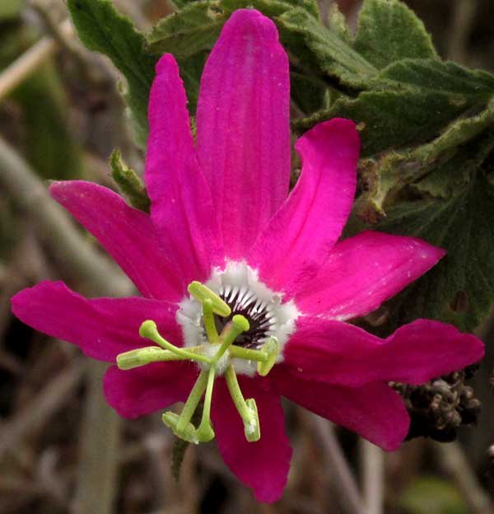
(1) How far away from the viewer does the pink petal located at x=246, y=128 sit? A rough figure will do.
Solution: 30 centimetres
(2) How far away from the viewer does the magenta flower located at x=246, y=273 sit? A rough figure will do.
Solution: 30 centimetres
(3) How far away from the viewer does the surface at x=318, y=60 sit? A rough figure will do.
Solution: 30 centimetres
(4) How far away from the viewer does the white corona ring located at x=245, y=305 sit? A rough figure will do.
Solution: 30 centimetres
